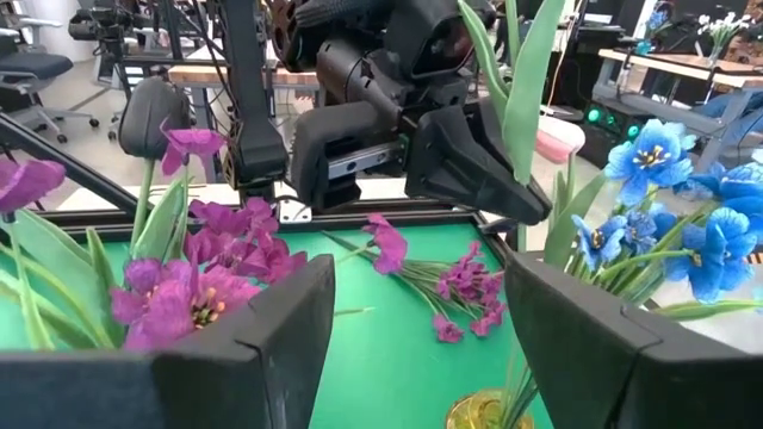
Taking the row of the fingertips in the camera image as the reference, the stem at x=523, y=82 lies above it.
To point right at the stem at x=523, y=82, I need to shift 0.057 metres to the right and 0.049 metres up.
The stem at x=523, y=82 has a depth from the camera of 0.182 metres.
